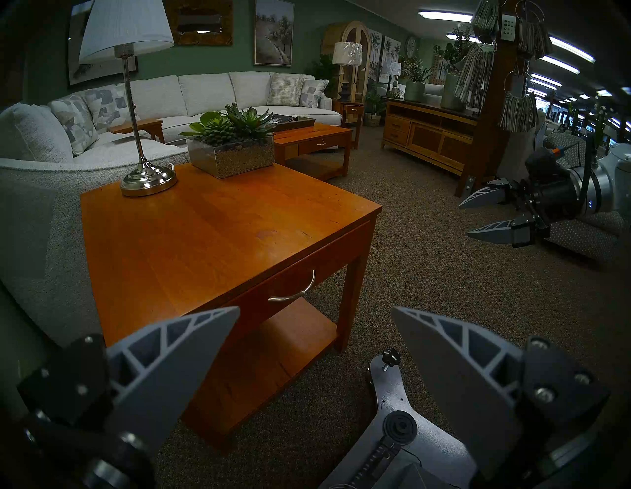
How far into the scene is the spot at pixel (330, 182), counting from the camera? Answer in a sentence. I'd estimate 225.2 cm.
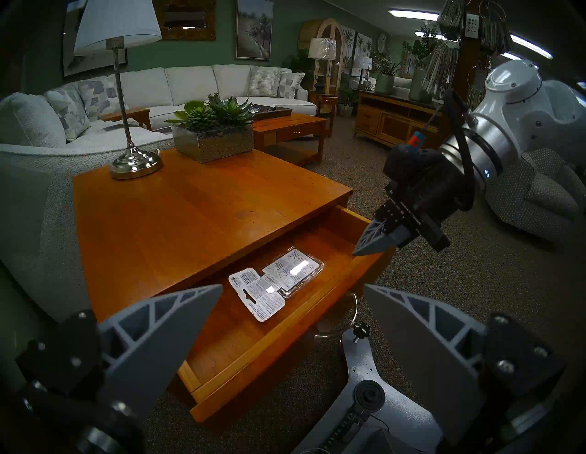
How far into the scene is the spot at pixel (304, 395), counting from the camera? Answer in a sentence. I'd estimate 68.8 cm.
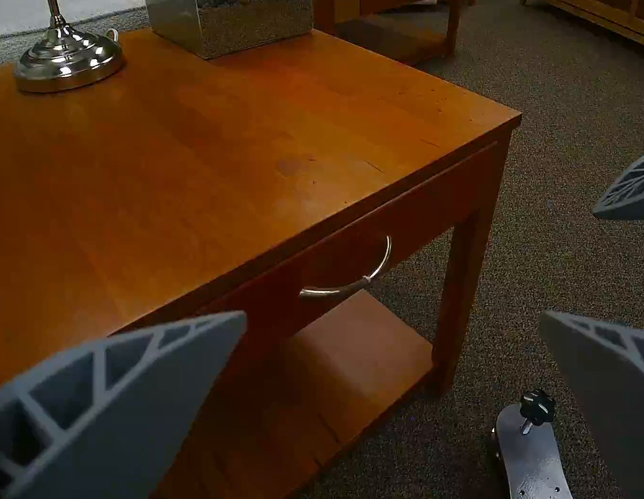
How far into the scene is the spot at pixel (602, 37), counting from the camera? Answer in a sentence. I'd estimate 249.8 cm.
